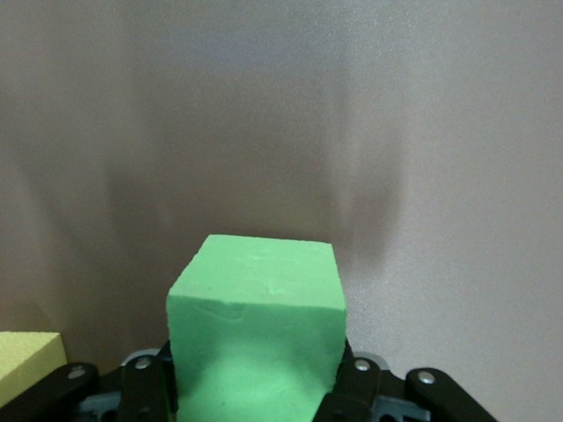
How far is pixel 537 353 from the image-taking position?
173 mm

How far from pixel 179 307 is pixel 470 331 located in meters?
0.15

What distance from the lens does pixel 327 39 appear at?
0.15 metres

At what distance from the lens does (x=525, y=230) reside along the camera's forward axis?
16.0cm

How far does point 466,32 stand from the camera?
0.472 ft

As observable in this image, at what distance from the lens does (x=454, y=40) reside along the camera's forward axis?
0.14 m

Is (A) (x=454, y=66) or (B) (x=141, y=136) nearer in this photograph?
(A) (x=454, y=66)

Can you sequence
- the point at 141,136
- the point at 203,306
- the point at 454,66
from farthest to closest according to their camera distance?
the point at 141,136, the point at 454,66, the point at 203,306

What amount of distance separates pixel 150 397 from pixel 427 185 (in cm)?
13.9

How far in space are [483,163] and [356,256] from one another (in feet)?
0.24

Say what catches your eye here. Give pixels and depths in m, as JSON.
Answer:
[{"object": "green block", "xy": [254, 324], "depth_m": 0.111}]

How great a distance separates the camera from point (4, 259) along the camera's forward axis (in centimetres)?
19.1

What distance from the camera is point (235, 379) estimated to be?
117 millimetres

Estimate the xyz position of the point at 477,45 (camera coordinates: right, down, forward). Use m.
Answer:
(0.083, -0.073, 0.144)

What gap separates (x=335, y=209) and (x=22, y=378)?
0.597 feet

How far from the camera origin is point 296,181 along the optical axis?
165mm

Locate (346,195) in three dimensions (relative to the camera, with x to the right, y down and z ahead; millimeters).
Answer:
(30, -9, 164)
